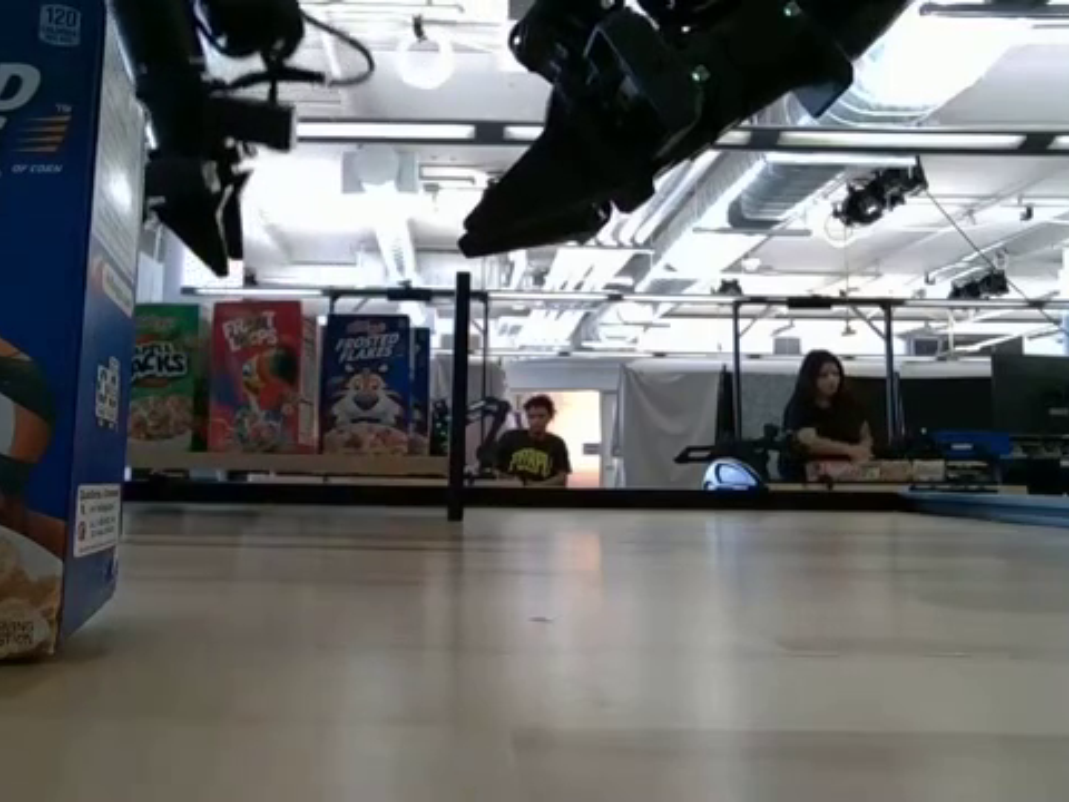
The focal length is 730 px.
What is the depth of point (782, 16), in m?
0.362
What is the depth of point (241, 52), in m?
0.556
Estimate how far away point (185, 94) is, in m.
0.523
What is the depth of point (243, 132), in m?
0.537
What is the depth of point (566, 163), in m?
0.349
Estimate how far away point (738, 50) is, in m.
0.360
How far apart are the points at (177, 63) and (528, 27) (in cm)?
28.6
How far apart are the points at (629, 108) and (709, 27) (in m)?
0.095
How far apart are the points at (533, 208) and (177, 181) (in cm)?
26.6
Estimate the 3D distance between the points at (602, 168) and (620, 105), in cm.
2.8
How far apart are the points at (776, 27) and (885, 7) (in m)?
0.059
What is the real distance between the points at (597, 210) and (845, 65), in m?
0.145
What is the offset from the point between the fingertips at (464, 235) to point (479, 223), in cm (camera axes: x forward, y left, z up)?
-2.5, -0.7, 0.0
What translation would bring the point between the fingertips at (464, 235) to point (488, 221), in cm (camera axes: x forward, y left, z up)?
-2.6, -1.2, 0.1
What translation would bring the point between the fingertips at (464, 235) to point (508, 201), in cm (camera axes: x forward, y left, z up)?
-2.9, -2.1, 0.9
